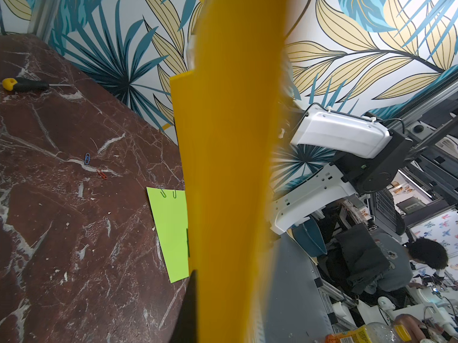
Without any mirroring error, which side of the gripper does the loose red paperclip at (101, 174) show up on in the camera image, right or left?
left
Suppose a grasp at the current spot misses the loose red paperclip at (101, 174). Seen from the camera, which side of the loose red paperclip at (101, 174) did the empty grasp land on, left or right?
right
